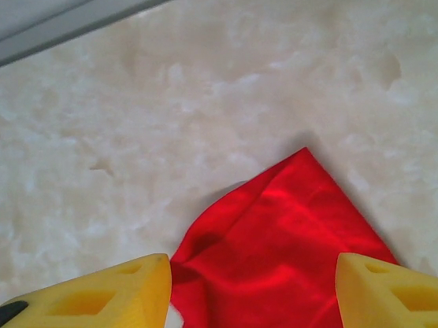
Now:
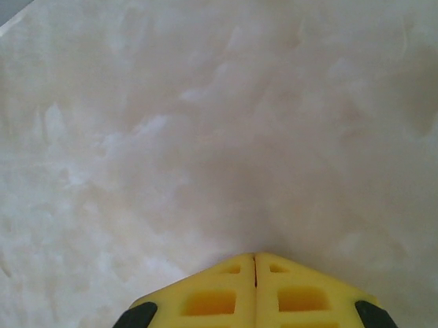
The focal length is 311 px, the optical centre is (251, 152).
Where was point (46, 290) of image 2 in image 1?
[145, 182]
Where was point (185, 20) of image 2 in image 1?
[277, 26]
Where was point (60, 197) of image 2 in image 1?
[170, 120]
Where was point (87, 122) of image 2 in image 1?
[201, 75]
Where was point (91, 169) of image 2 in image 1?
[200, 103]
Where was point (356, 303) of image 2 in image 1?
on the gripper
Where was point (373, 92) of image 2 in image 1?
[367, 70]
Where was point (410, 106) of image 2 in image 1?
[382, 77]
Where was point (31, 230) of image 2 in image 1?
[140, 143]
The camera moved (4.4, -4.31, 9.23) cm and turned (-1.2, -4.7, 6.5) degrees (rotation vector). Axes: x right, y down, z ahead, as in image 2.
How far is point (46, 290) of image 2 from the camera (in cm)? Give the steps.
Same point in image 1: (145, 182)
Lens distortion: small
Corrected for the turn = (145, 182) rotated by (1.2, 4.7, -6.5) degrees = (176, 185)
Parallax in x = 176 - 46 = 130 px
Pixels from centre = 176 - 251 = -75 px
Depth = (focal length · move right - pixels from centre · move ahead) / parallax = (311 · 4.4 - (-75) · 9.23) / 130 = (1368.4 - (-692.25)) / 130 = 2060.65 / 130 = 15.9 cm
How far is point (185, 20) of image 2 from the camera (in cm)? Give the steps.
Same point in image 1: (277, 26)
Lens distortion: small
Corrected for the turn = (277, 26) rotated by (1.2, 4.7, -6.5) degrees = (288, 14)
Parallax in x = 288 - 185 = 103 px
Pixels from centre = 288 - 251 = 37 px
Depth = (focal length · move right - pixels from centre · move ahead) / parallax = (311 · 4.4 - 37 · 9.23) / 103 = (1368.4 - 341.51) / 103 = 1026.89 / 103 = 10.0 cm
